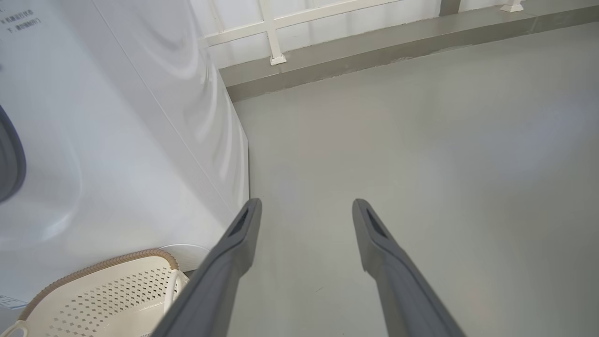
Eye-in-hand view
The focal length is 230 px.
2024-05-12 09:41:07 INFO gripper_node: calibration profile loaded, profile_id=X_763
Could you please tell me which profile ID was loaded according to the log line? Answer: The loaded profile ID was X_763.
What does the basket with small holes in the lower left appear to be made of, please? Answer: It appears to be made of plastic.
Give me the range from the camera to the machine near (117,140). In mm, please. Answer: 237
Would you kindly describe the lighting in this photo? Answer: The lighting is soft and fairly even, without harsh shadows.
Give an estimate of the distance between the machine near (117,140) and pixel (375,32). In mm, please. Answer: 1189
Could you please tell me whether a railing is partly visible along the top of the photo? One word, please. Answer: Yes
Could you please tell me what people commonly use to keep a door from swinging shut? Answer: A doorstop
